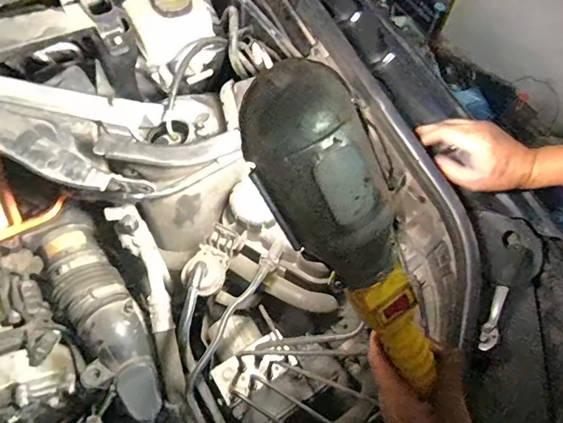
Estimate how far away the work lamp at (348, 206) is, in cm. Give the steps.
Edge pixels: (293, 58), (420, 393)
Real size across the view ≈ 25.6 cm
Size in pixels = √((420 - 293)² + (393 - 58)²) = 358 px
Focal length ≈ 430 px
Distance = focal length × real size / size in pixels = 430 × 25.6 / 358 = 30.7 cm
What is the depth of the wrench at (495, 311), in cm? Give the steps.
Edge pixels: (499, 285), (486, 351)
Real size across the view ≈ 7.6 cm
Size in pixels = √((499 - 486)² + (351 - 285)²) = 67 px
Distance = focal length × real size / size in pixels = 430 × 7.6 / 67 = 48.8 cm
